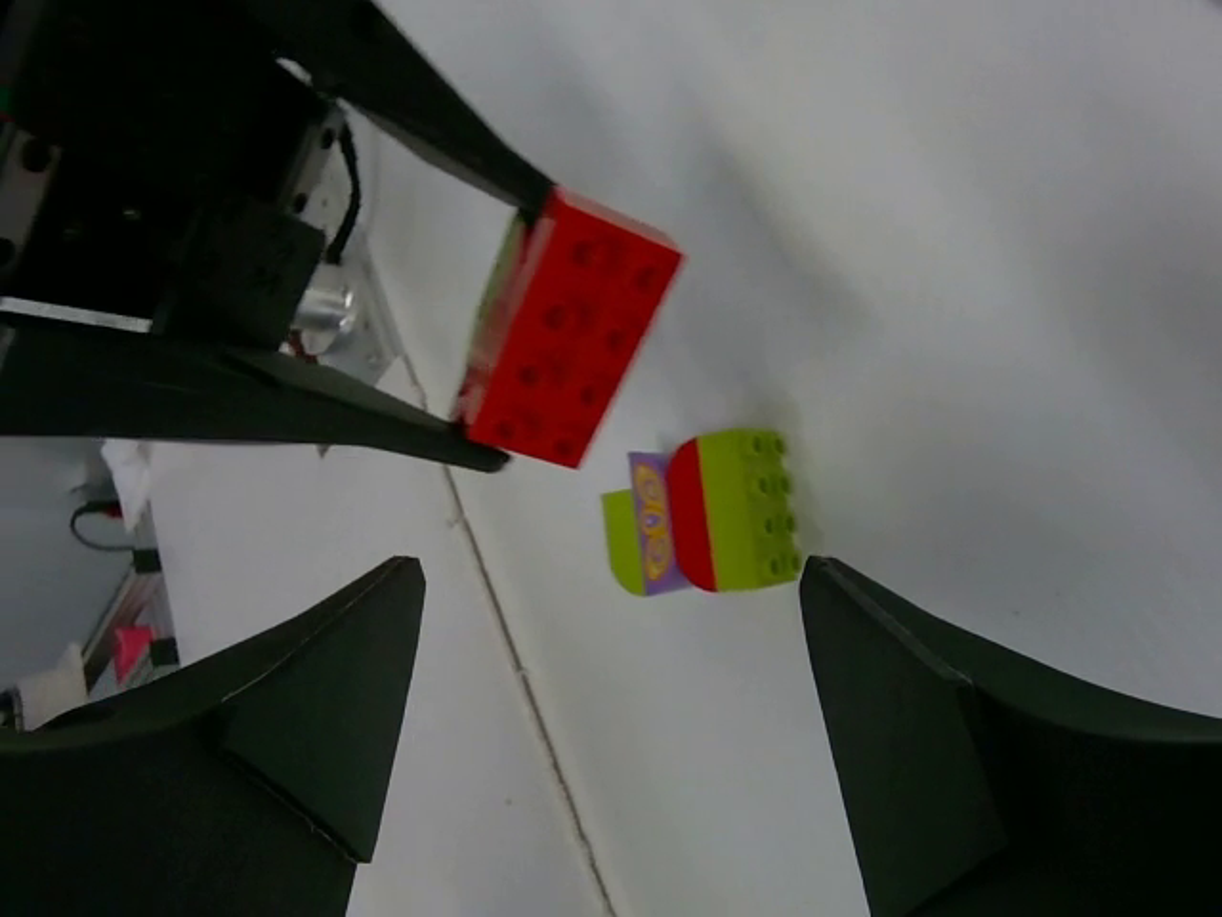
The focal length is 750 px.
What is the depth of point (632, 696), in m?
0.369
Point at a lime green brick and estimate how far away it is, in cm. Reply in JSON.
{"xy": [745, 476], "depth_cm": 29.5}
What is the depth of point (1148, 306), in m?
0.229
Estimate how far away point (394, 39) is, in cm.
16.1
